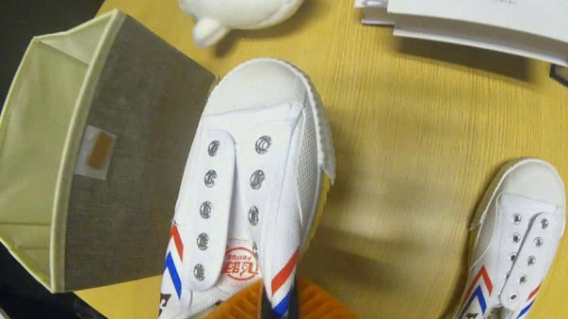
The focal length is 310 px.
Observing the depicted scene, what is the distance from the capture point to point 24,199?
0.935 feet

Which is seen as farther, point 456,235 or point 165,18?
point 165,18

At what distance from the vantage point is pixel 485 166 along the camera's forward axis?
10.02 inches

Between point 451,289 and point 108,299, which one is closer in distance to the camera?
point 451,289

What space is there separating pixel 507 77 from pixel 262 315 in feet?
1.115

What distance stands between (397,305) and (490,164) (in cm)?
18.0

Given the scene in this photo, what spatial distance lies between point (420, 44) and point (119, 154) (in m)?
0.329

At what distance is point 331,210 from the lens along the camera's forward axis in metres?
0.292

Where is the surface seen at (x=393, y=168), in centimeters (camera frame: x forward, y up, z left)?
(28.3, -1.0, -10.5)

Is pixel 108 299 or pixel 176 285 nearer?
pixel 176 285

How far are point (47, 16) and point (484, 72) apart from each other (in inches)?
44.95

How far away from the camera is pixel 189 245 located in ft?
0.460

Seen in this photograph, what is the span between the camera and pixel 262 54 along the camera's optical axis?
0.356 m

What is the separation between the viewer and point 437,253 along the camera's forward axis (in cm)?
25.3

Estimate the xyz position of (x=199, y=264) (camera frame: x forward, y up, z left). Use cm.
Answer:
(13.5, -5.7, 4.0)

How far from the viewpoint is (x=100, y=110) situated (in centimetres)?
20.5

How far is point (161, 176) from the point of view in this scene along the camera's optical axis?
0.295 meters
